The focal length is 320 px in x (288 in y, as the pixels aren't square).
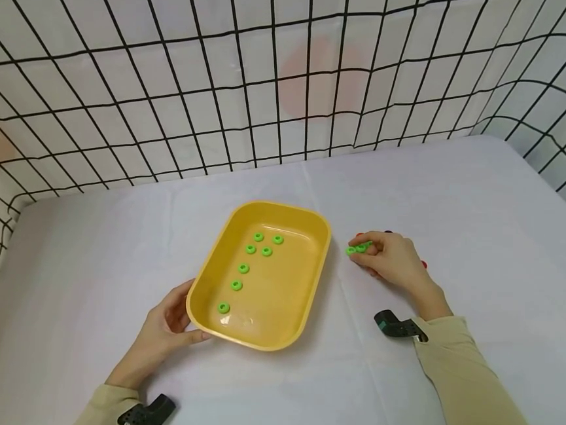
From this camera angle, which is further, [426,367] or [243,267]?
[243,267]

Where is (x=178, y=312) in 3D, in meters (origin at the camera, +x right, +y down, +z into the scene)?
(-0.151, 0.160, 0.441)

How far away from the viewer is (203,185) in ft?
2.07

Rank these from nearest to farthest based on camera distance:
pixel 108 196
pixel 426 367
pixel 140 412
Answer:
pixel 140 412, pixel 426 367, pixel 108 196

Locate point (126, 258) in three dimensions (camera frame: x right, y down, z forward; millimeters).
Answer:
(-279, 91, 540)

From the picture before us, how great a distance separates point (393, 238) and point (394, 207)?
0.414 feet

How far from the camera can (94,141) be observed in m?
0.53

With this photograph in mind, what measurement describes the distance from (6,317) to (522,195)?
3.001 feet

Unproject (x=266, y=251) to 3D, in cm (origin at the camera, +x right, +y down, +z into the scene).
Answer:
(-2.8, 7.2, 52.3)

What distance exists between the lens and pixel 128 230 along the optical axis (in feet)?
1.87

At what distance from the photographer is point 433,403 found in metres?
0.39

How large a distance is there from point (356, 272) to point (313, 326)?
116 mm

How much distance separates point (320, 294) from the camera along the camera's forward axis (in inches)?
19.18

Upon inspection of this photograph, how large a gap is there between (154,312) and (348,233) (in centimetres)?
33.4

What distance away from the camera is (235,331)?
442 millimetres

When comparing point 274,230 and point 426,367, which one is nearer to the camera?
point 426,367

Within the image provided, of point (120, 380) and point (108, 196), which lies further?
point (108, 196)

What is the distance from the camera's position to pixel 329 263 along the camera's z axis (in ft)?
1.70

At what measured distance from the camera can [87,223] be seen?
0.58 meters

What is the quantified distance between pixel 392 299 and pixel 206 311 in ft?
0.89

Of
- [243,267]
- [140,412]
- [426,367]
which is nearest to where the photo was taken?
[140,412]

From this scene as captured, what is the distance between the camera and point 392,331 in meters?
0.43

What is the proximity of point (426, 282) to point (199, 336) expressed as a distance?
306mm
